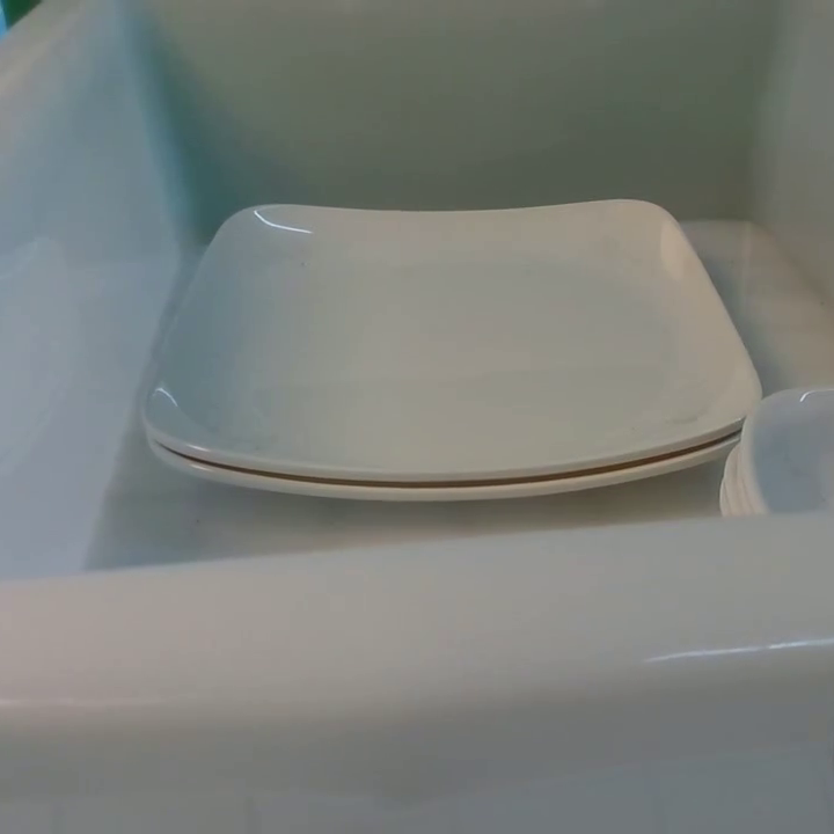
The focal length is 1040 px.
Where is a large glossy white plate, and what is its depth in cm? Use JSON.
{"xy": [404, 345], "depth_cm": 47.2}
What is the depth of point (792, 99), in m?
0.570
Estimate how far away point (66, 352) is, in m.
0.383
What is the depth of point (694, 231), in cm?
60.8
